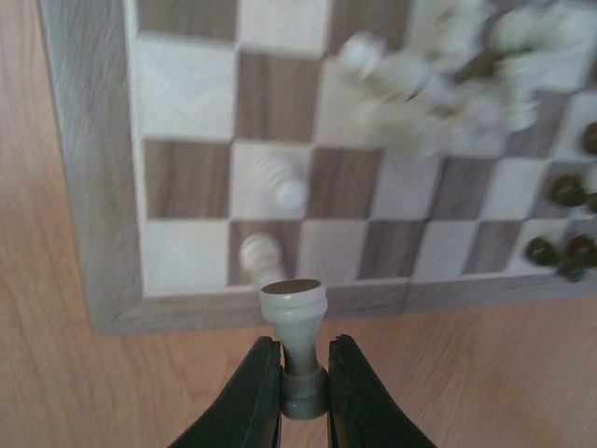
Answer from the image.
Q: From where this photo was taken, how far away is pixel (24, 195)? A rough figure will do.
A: 0.14 m
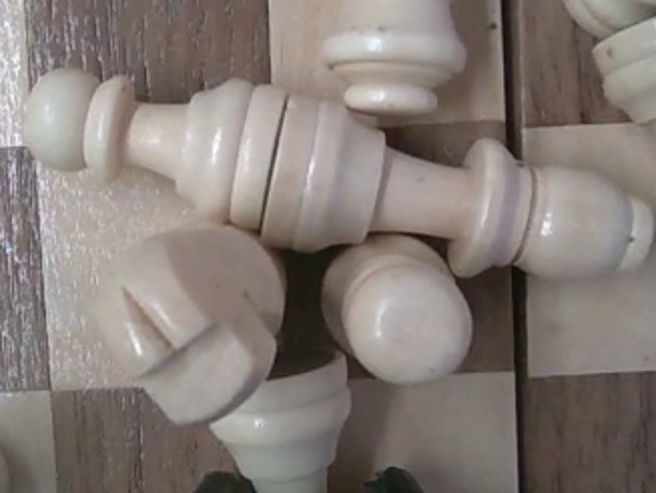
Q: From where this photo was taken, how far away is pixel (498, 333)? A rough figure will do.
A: 0.10 m
